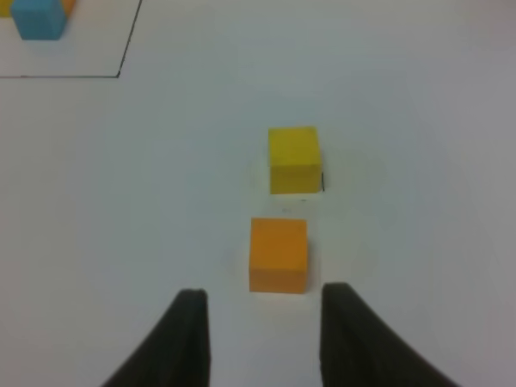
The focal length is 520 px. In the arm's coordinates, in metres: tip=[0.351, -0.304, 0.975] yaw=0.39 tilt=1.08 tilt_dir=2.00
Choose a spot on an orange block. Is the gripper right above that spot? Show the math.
Orange block: pixel (278, 268)
Spot straight below the gripper: below the image
Gap right in the image ≈ 0.008 m
Gap up in the image ≈ 0.128 m
Image right, in the arm's axes = (cos(yaw), sin(yaw)) = (cos(0.39), sin(0.39)) = (0.925, 0.380)
Image up, in the arm's axes = (-sin(yaw), cos(yaw)) = (-0.380, 0.925)
Move = gap right * image right + gap up * image up = 0.008 * (0.925, 0.380) + 0.128 * (-0.380, 0.925) = (-0.041, 0.121) m
Target = tip + move = (0.351, -0.304) + (-0.041, 0.121) = (0.310, -0.183) m
Length of the move = sqrt((-0.041)^2 + 0.121^2) = 0.128 m
Lined up (within 0.02 m)? 0.128 >= 0.02, so no
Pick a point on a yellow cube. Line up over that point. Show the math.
Yellow cube: pixel (295, 155)
Spot straight below the gripper: below the image
Gap right in the image ≈ 0.027 m
Gap up in the image ≈ 0.226 m
Image right, in the arm's axes = (cos(yaw), sin(yaw)) = (cos(0.39), sin(0.39)) = (0.925, 0.380)
Image up, in the arm's axes = (-sin(yaw), cos(yaw)) = (-0.380, 0.925)
Move = gap right * image right + gap up * image up = 0.027 * (0.925, 0.380) + 0.226 * (-0.380, 0.925) = (-0.061, 0.219) m
Target = tip + move = (0.351, -0.304) + (-0.061, 0.219) = (0.290, -0.085) m
Length of the move = sqrt((-0.061)^2 + 0.219^2) = 0.227 m
Lined up before moving (within 0.02 m)? 0.227 >= 0.02, so no
